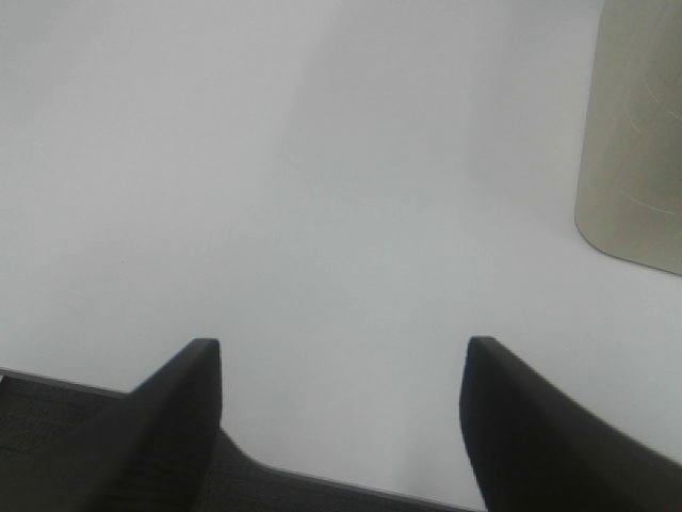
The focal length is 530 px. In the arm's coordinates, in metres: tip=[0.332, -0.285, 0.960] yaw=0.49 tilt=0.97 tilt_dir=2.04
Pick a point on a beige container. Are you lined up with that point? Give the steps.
Beige container: at (634, 140)
Spot straight below the gripper: below the image
Gap right in the image ~ 0.179 m
Gap up in the image ~ 0.182 m
Image right, in the arm's axes = (cos(yaw), sin(yaw)) = (cos(0.49), sin(0.49)) = (0.882, 0.471)
Image up, in the arm's axes = (-sin(yaw), cos(yaw)) = (-0.471, 0.882)
Move = gap right * image right + gap up * image up = 0.179 * (0.882, 0.471) + 0.182 * (-0.471, 0.882) = (0.072, 0.245) m
New position = tip + move = (0.332, -0.285) + (0.072, 0.245) = (0.404, -0.040) m
Length of the move = sqrt(0.072**2 + 0.245**2) = 0.255 m
Lined up (within 0.02 m)? 0.255 >= 0.02, so no
